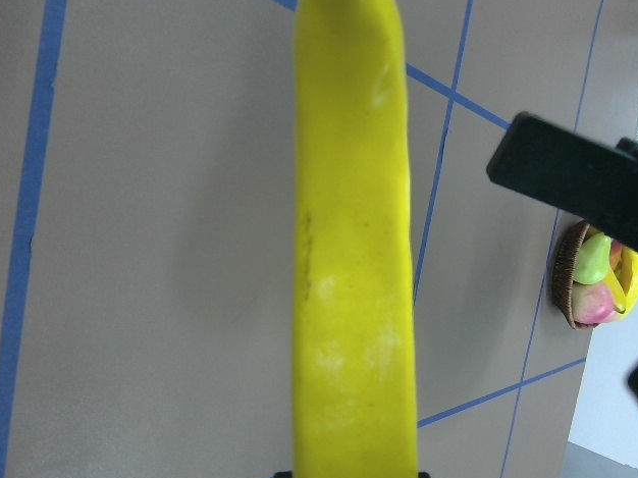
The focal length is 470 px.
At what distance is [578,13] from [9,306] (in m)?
0.834

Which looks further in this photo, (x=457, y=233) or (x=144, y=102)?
(x=457, y=233)

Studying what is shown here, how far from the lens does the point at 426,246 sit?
54.2 centimetres

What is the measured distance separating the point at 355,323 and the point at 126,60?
0.232 metres

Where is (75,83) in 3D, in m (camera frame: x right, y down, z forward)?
(-0.134, -0.086, 0.260)

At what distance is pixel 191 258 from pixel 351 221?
22.5 cm

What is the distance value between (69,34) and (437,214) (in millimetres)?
408

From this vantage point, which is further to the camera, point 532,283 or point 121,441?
point 532,283

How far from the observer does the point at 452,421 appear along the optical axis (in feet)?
2.205

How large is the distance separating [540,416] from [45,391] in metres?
0.959

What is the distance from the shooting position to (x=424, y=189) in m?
0.519

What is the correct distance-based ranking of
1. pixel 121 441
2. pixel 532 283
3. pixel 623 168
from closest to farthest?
pixel 623 168 → pixel 121 441 → pixel 532 283

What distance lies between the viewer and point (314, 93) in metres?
0.131

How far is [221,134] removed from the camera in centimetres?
33.0

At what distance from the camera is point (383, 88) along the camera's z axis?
13.0 centimetres

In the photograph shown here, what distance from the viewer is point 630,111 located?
1.016 metres

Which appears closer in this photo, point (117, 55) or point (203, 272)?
point (117, 55)

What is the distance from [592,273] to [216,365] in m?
0.702

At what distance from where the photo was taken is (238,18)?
32.4 centimetres

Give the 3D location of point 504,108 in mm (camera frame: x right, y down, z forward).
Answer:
(242, -170, 617)

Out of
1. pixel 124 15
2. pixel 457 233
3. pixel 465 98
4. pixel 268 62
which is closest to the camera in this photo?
pixel 124 15

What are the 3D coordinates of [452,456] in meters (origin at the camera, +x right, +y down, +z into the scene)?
(0.196, 0.319, 0.693)

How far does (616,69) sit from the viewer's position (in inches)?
35.48
